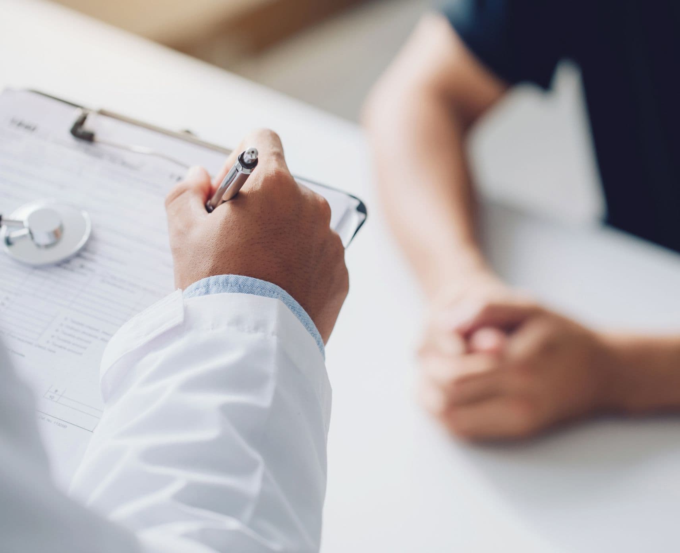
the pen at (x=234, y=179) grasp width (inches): 0.4
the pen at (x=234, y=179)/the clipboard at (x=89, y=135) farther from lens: clipboard
